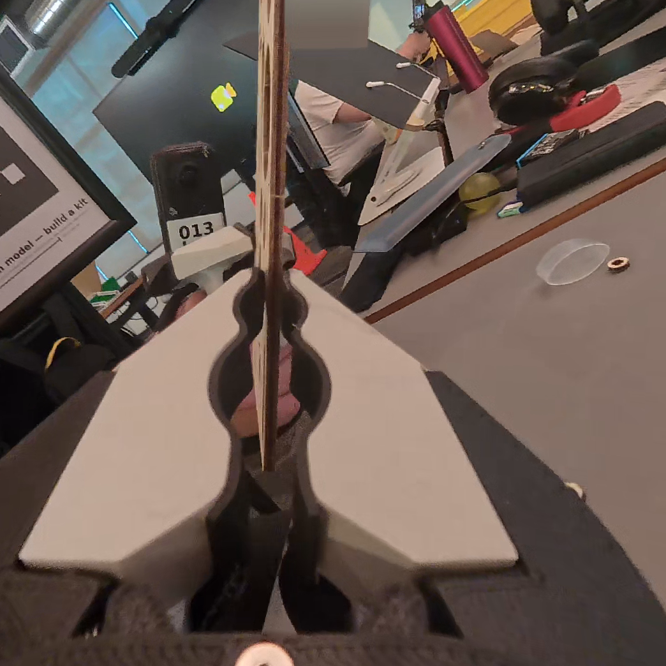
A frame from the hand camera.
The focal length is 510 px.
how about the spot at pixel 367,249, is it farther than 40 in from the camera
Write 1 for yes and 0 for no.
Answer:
0
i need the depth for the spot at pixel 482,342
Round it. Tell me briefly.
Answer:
About 16 in from the camera.
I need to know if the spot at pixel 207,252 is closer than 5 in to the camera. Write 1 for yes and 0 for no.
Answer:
0
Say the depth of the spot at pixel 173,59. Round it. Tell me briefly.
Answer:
The depth is 134 in.
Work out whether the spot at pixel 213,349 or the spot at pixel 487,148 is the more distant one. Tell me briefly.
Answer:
Looks like the spot at pixel 487,148.
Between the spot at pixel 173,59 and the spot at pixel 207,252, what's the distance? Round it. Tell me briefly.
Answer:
Estimated: 151 in.
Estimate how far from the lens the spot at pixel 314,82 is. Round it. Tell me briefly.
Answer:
Close to 28 in.
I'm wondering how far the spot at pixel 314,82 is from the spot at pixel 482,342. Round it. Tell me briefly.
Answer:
Estimated: 20 in.
